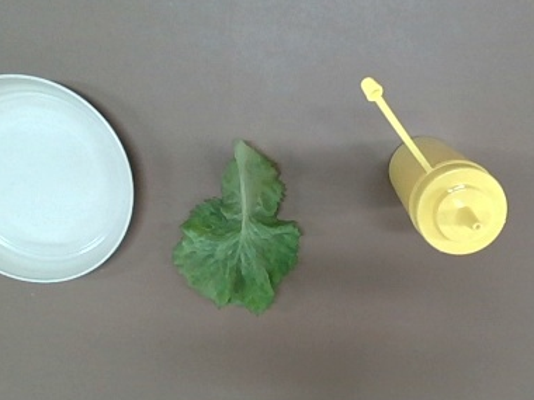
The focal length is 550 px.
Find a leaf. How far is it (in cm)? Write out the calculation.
Location: (235, 250)
Endpoints: (205, 296), (280, 182)
Apparent span = √((280 - 205)² + (296 - 182)²) = 136 px
Real span ≈ 14.0 cm
Distance = focal length × real span / apparent span = 550 × 14.0 / 136 = 56.6 cm
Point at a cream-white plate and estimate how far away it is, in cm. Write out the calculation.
Location: (25, 169)
Endpoints: (28, 76), (28, 280)
Apparent span = 280 - 76 = 204 px
Real span ≈ 19.7 cm
Distance = focal length × real span / apparent span = 550 × 19.7 / 204 = 53.1 cm
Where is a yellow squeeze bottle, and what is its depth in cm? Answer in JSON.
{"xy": [454, 201], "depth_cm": 35.7}
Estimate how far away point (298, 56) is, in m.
0.494
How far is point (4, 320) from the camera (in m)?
0.578
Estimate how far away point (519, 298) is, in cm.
56.2
